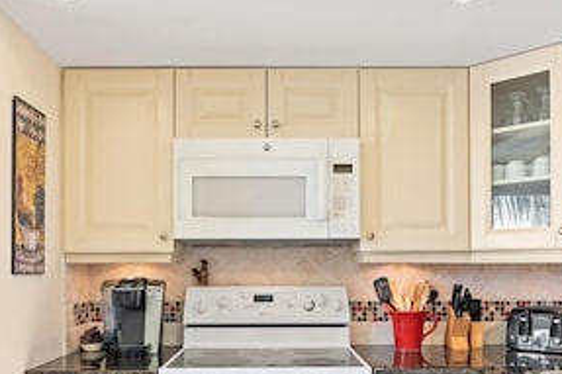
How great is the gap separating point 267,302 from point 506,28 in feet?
4.82

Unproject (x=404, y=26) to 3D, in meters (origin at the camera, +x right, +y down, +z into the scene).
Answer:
(0.44, -0.56, 2.50)

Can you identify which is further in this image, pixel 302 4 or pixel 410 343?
pixel 410 343

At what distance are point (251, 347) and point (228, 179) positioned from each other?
76 centimetres

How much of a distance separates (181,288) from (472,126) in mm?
1492

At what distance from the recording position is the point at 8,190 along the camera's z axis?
2.30 metres

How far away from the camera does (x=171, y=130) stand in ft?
9.54

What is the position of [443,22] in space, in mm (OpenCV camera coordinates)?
(572, -569, 2465)

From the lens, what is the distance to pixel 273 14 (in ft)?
7.81

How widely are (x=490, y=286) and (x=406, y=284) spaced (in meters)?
0.39

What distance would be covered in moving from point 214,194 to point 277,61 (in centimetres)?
61

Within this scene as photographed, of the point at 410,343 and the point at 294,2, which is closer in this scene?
the point at 294,2

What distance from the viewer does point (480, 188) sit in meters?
2.86

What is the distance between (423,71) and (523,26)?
1.74 feet

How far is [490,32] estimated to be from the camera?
2566mm

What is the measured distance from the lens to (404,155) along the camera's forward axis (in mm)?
2921

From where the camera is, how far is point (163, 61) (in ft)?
9.44

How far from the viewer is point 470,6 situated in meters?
2.33

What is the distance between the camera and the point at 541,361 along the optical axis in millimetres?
2546

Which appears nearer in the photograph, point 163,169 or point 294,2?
point 294,2

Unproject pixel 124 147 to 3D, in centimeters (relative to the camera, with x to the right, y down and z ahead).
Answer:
(-67, -16, 290)
